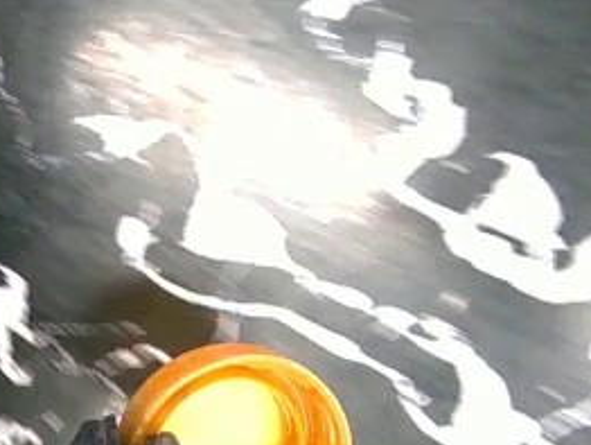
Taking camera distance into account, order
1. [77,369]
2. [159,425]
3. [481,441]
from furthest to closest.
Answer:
1. [481,441]
2. [77,369]
3. [159,425]

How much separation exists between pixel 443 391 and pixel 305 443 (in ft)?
0.170

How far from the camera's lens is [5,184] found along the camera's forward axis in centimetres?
16.1

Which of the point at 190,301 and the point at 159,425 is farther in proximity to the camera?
the point at 190,301

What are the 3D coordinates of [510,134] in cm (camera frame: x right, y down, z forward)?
(4.3, -1.7, 19.2)

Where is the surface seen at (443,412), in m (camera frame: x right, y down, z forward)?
(0.033, 0.043, 0.201)

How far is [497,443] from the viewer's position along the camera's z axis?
208mm

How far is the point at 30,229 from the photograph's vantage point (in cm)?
16.4

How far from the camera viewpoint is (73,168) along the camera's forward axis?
164mm

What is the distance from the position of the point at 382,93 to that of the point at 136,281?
6.0 cm

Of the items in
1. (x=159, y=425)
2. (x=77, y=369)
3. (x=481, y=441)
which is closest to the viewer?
(x=159, y=425)

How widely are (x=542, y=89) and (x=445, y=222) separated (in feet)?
0.106

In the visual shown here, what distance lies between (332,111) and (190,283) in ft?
0.142

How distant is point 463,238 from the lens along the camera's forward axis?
193 mm

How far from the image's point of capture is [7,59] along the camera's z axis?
0.157 metres

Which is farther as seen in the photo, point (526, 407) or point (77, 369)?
point (526, 407)

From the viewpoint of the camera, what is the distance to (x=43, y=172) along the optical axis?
0.534ft

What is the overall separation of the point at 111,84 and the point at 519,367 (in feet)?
0.361

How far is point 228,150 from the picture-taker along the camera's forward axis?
173 mm

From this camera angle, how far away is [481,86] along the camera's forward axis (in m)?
0.187

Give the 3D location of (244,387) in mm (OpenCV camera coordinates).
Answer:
(-9, 29, 156)

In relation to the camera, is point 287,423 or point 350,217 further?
point 350,217

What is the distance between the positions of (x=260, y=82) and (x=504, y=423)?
9.7 cm
